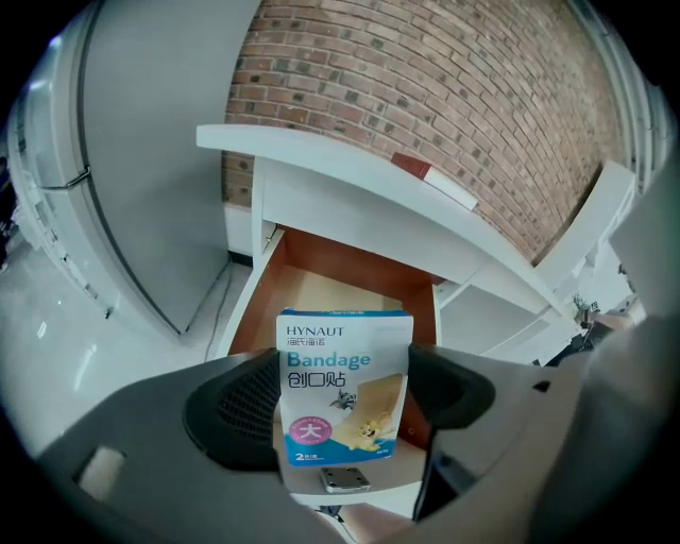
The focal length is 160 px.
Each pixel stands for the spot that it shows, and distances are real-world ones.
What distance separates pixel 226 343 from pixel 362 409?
0.499 ft

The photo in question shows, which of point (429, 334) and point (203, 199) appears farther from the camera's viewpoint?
point (203, 199)

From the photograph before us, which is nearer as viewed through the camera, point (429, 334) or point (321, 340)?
point (321, 340)

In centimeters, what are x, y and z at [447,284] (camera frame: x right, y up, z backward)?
(18.5, -2.2, -25.4)

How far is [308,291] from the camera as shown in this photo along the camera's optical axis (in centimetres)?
30.7

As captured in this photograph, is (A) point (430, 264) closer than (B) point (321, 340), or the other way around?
(B) point (321, 340)

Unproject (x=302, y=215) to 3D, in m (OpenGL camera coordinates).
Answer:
(-0.043, 0.060, -0.163)

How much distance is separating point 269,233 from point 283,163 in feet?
0.335

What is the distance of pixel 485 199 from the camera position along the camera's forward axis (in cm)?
61.7

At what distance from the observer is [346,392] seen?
0.083 meters

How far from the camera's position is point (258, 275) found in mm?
192

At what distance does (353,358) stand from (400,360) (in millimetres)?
29

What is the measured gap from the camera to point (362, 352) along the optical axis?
0.279ft

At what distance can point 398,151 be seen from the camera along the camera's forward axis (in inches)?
20.70

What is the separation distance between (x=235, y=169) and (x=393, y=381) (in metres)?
0.867

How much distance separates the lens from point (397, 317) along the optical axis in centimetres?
9.1

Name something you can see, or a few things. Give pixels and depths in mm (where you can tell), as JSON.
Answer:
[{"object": "bandage pack", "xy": [345, 388], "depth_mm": 83}, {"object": "brown wooden drawer", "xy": [318, 289], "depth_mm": 315}, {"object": "blue-and-white bandage packet", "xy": [345, 361], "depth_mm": 83}, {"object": "brick wall", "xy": [447, 96]}]

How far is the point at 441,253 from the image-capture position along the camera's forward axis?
18.6 centimetres
